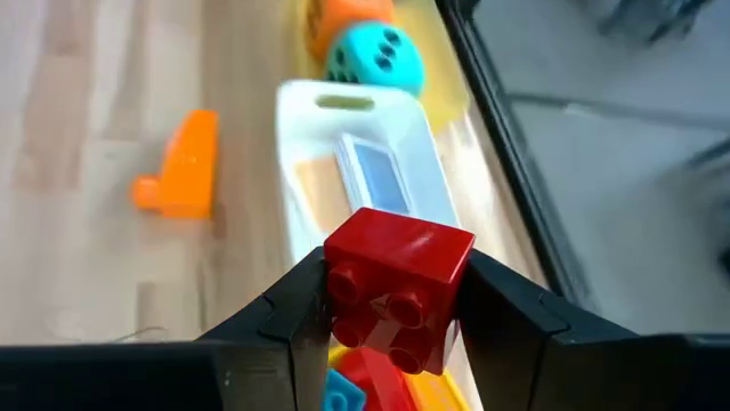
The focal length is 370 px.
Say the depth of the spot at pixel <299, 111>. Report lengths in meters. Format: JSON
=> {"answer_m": 0.334}
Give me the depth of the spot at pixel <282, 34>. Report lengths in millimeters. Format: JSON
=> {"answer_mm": 445}
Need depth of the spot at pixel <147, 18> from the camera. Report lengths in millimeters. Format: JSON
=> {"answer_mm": 388}
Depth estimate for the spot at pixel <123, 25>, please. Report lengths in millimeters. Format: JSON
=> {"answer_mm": 374}
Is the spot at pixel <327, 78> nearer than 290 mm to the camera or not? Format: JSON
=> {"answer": false}
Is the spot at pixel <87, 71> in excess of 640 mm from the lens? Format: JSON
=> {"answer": false}
